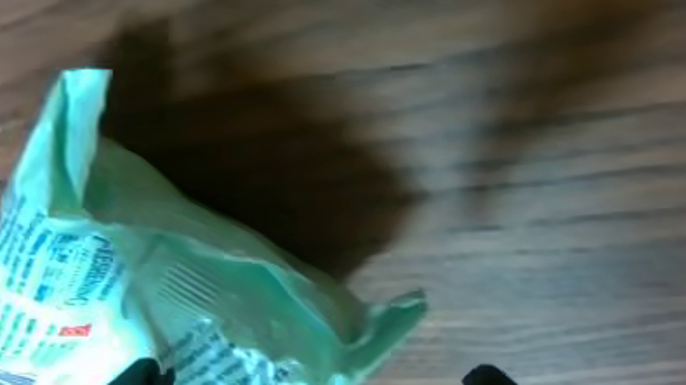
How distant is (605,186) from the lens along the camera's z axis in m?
0.10

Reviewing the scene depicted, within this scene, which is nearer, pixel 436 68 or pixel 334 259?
pixel 436 68

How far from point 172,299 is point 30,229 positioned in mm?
27

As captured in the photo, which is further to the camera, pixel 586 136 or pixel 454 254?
pixel 454 254

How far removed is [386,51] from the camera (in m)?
0.09

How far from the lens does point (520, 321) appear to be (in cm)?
12.3

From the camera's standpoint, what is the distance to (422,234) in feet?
0.36

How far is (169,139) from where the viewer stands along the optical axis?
0.346 ft

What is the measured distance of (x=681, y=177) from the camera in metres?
0.10

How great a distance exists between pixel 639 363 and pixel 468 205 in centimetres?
5.9

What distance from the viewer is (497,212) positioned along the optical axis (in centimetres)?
10.5

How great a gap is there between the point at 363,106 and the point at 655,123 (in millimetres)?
46

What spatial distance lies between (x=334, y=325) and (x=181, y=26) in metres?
0.06

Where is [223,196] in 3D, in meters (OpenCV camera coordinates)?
(-0.024, 0.001, 0.113)

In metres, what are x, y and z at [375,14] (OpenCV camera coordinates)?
(0.005, -0.027, 0.085)

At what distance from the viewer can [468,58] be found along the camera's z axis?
0.09m

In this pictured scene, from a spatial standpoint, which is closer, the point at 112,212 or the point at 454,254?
the point at 112,212

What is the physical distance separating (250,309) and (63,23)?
0.06m

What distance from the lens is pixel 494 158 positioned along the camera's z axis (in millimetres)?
98

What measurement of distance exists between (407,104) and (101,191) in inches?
2.09

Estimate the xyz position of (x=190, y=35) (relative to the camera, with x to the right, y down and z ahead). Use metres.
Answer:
(-0.025, -0.026, 0.091)
